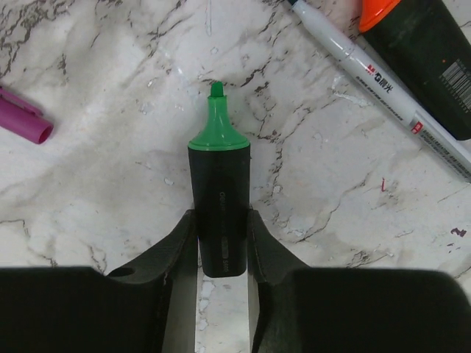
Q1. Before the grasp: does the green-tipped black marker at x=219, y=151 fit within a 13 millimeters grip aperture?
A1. no

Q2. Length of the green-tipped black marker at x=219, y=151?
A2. roughly 95 millimeters

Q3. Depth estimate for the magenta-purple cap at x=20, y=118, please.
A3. roughly 120 millimeters

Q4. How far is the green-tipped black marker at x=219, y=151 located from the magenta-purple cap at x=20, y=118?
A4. roughly 85 millimeters

